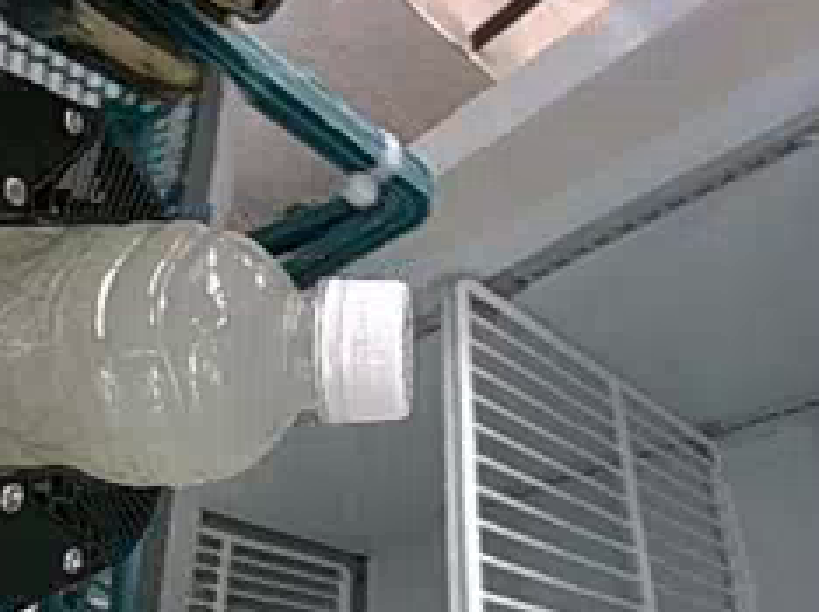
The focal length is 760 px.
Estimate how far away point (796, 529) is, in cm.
57.8
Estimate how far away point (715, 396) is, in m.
0.574
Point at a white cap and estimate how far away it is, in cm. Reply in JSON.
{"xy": [365, 347], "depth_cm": 15.6}
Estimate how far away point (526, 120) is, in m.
0.346
